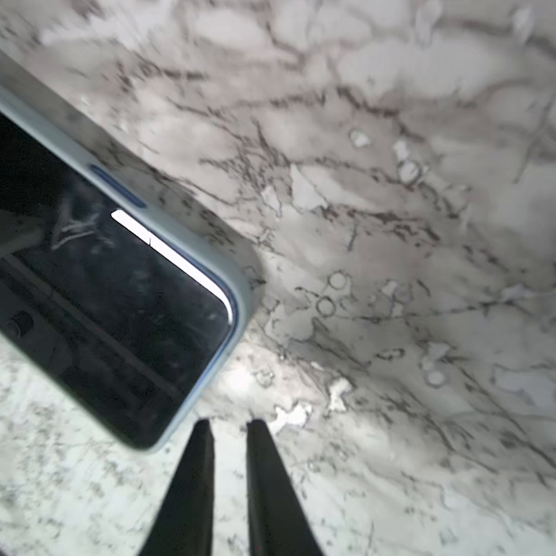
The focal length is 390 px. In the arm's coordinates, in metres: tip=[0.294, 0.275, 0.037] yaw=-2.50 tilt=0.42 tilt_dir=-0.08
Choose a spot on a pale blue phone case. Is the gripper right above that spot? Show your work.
Pale blue phone case: pixel (237, 296)
Where the gripper would land: (256, 378)
Gap right in the image ≈ -0.003 m
Gap up in the image ≈ 0.029 m
Image right, in the arm's axes = (cos(yaw), sin(yaw)) = (cos(-2.50), sin(-2.50)) = (-0.801, -0.598)
Image up, in the arm's axes = (-sin(yaw), cos(yaw)) = (0.598, -0.801)
Move = gap right * image right + gap up * image up = -0.003 * (-0.801, -0.598) + 0.029 * (0.598, -0.801) = (0.020, -0.021) m
Target = tip + move = (0.294, 0.275) + (0.020, -0.021) = (0.314, 0.254) m
Length of the move = sqrt(0.020^2 + (-0.021)^2) = 0.029 m
Lined up (within 0.02 m)? 0.029 >= 0.02, so no
